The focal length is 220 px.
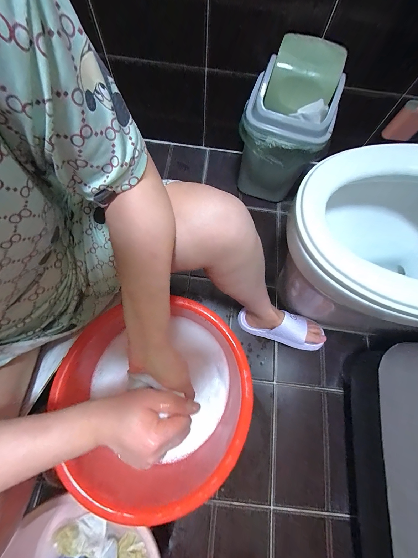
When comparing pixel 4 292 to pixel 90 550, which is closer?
pixel 4 292

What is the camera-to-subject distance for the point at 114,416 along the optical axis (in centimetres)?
25.5

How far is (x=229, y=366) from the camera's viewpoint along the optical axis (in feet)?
1.671

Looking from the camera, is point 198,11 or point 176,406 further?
point 198,11

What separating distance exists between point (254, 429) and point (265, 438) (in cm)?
3.4

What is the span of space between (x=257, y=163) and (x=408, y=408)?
0.853m

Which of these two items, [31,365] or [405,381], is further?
[405,381]

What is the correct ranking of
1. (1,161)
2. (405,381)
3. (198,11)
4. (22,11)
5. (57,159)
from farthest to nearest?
(198,11)
(405,381)
(57,159)
(1,161)
(22,11)

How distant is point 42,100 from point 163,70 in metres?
0.834

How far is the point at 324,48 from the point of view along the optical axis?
55.4cm

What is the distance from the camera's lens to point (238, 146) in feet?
2.968

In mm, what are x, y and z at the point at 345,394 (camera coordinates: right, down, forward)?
(411, 348, 673)

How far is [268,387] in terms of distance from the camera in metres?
0.683

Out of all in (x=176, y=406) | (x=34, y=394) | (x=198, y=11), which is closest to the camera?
(x=176, y=406)

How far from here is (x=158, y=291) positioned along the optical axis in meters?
0.288

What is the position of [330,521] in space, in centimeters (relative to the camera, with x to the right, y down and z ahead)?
(31.8, 63.1, 58.3)

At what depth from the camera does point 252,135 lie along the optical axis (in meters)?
0.621

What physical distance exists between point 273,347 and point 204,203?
547 millimetres

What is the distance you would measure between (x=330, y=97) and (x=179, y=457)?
35.95 inches

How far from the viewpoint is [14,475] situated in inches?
8.85

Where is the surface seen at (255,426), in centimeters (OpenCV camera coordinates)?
(13.7, 43.7, 66.1)

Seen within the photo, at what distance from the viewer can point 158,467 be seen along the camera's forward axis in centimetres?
45.7

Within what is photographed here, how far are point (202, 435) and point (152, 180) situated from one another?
0.509 metres
